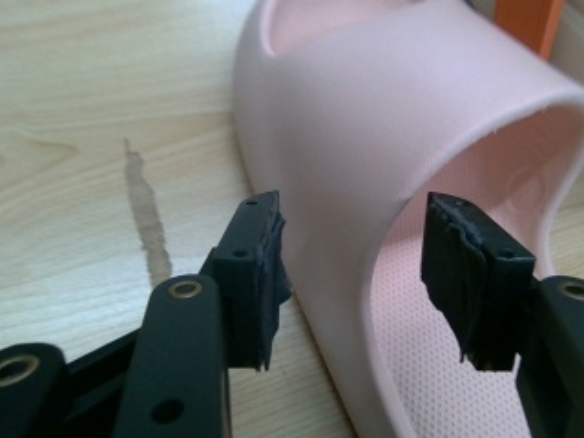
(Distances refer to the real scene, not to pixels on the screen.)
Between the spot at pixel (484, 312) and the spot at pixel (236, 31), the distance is 18 centimeters.
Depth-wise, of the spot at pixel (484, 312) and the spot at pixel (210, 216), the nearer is the spot at pixel (484, 312).
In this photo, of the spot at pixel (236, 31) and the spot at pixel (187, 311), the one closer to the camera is the spot at pixel (187, 311).
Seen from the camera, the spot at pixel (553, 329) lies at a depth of 6 centimeters.
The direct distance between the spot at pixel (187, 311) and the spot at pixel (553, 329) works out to 6 centimeters.
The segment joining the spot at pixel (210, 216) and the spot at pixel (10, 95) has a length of 9 centimeters.
